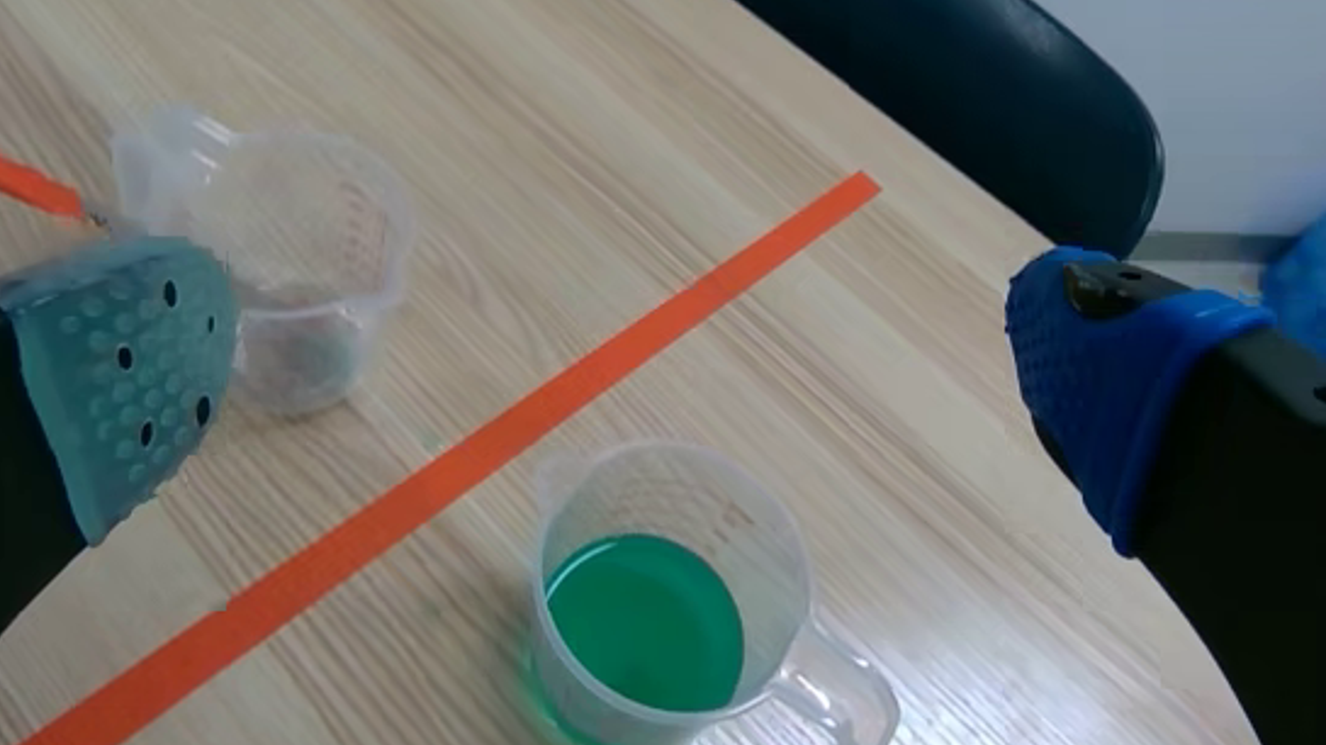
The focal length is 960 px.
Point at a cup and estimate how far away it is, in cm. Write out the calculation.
Location: (300, 210)
Opposite edges: (208, 118), (369, 361)
Span in pixels = √((369 − 208)² + (361 − 118)²) = 291 px
Actual span ≈ 11.4 cm
Depth = focal length × actual span / span in pixels = 960 × 11.4 / 291 = 37.6 cm
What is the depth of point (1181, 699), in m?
0.414
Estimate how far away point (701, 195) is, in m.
0.538
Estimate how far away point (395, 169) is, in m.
0.490
